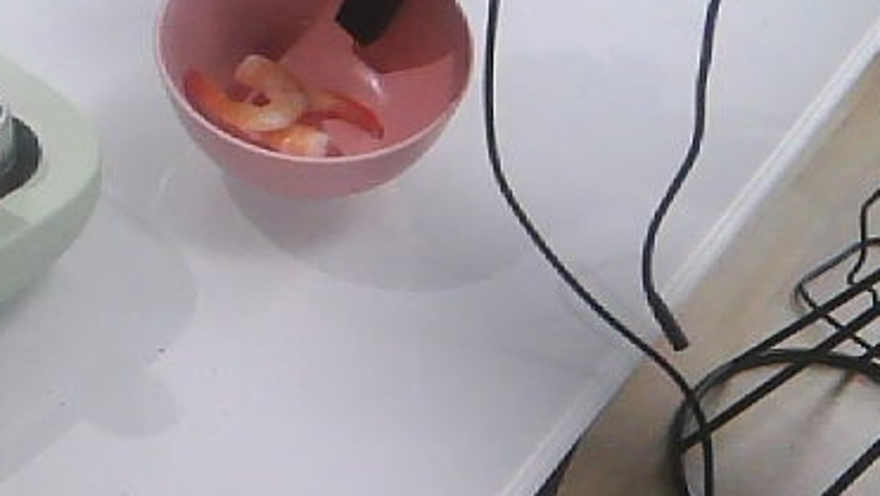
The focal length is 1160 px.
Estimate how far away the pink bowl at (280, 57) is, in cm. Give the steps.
Physical span ≈ 13.5 cm
Endpoints: (163, 10), (445, 123)
Apparent span = √((445 − 163)² + (123 − 10)²) = 304 px
Distance from the camera = focal length × physical span / apparent span = 1160 × 13.5 / 304 = 51.5 cm
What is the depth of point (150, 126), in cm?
53.9
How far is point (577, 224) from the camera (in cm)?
53.9
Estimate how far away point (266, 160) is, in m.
0.47
